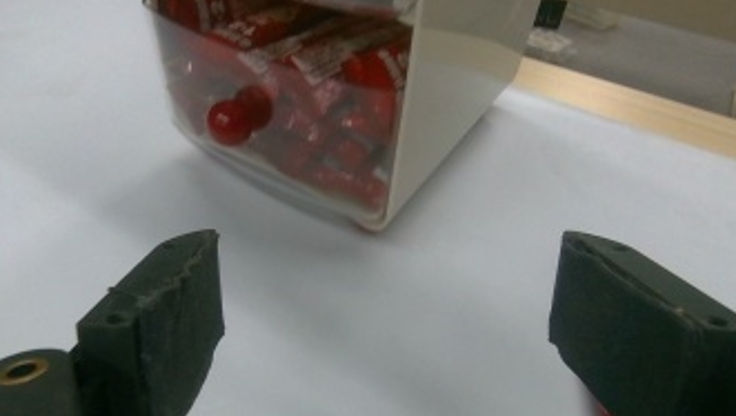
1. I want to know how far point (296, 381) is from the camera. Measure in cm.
It's roughly 16.8 cm from the lens.
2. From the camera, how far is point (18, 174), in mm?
Around 232 mm.
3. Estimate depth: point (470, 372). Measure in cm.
About 17.7 cm from the camera.
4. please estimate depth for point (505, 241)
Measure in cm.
I'd say 22.6 cm.
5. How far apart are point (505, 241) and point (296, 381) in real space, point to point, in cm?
Estimated: 11.5 cm.
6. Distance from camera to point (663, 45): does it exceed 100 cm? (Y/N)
Y
